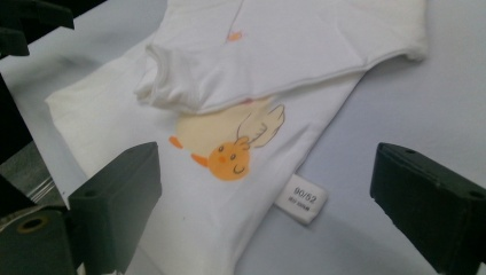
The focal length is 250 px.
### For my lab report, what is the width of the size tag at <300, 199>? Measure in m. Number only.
0.022

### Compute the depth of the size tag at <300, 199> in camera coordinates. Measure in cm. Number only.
14.3

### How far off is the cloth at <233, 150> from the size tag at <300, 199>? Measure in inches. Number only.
2.3

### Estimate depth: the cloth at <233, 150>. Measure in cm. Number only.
17.7

